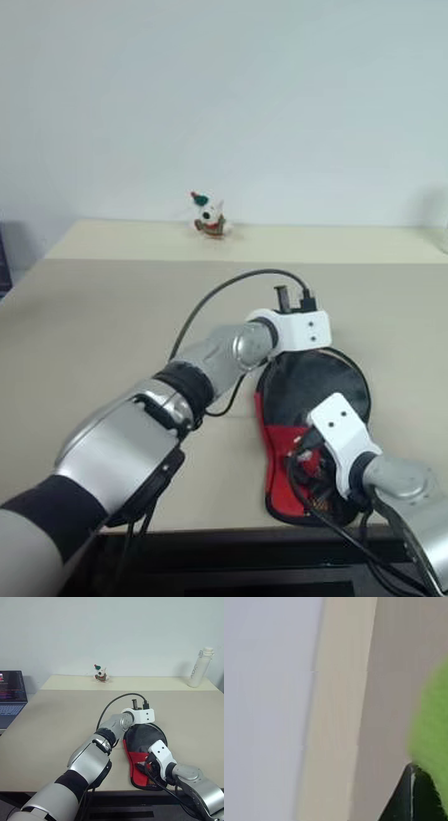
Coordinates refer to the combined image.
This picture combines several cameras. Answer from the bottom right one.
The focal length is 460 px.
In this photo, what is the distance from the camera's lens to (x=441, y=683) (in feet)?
0.257

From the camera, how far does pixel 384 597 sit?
1.446 ft

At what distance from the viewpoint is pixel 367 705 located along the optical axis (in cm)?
42.8

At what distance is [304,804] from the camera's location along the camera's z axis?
0.580m

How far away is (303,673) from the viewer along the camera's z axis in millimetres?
629

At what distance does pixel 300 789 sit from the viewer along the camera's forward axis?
0.618 metres

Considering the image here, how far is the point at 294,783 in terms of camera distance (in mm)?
618

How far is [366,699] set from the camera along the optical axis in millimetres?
434
